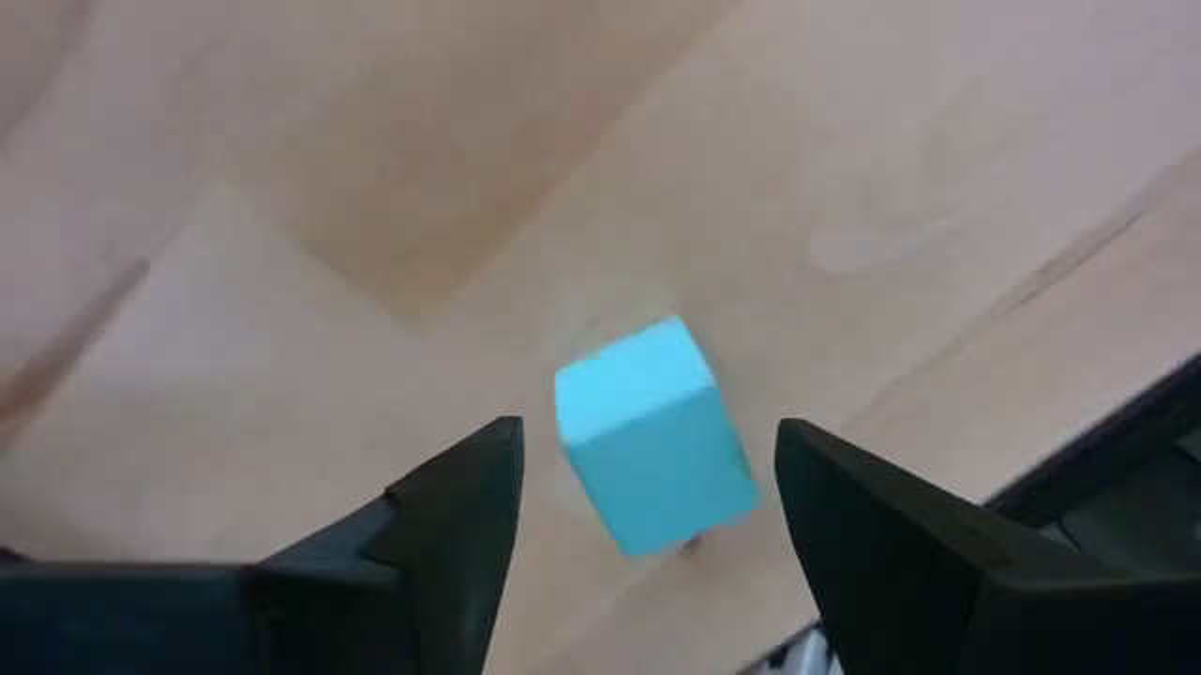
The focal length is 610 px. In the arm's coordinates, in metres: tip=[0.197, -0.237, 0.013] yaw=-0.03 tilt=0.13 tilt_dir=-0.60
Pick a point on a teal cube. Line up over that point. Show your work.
Teal cube: pixel (657, 460)
Spot straight below the gripper: (659, 445)
Gap right in the image ≈ 0.000 m
Gap up in the image ≈ -0.003 m
Image right, in the arm's axes = (cos(yaw), sin(yaw)) = (cos(-0.03), sin(-0.03)) = (1.000, -0.030)
Image up, in the arm's axes = (-sin(yaw), cos(yaw)) = (0.030, 1.000)
Move = gap right × image right + gap up × image up = 0.000 × (1.000, -0.030) + (-0.003) × (0.030, 1.000) = (0.000, -0.003) m
Target = tip + move = (0.197, -0.237) + (0.000, -0.003) = (0.197, -0.240) m
Distance to move = √(0.000² + (-0.003)²) = 0.003 m
Lined up before the move (within 0.02 m)? 0.003 < 0.02, so yes
